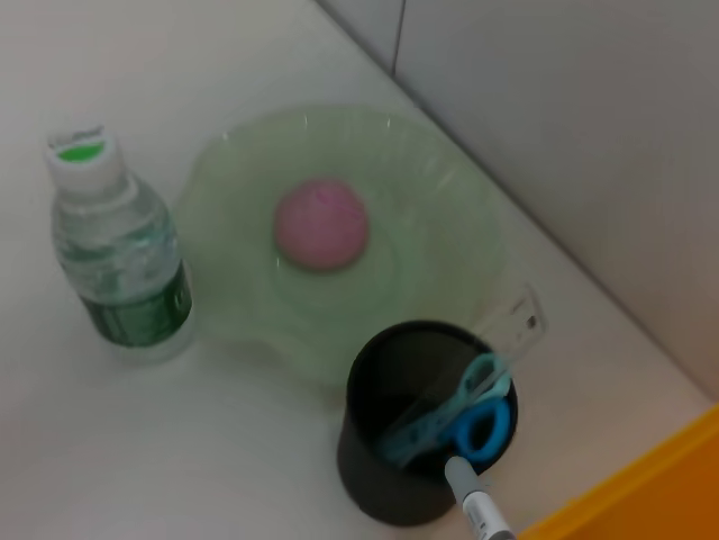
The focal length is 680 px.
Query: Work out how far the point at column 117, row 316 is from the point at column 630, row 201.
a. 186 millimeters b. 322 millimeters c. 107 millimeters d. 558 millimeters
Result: b.
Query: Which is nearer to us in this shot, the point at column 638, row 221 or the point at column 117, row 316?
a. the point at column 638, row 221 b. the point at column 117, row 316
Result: b.
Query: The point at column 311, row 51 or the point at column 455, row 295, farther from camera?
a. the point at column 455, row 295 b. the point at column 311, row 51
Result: b.
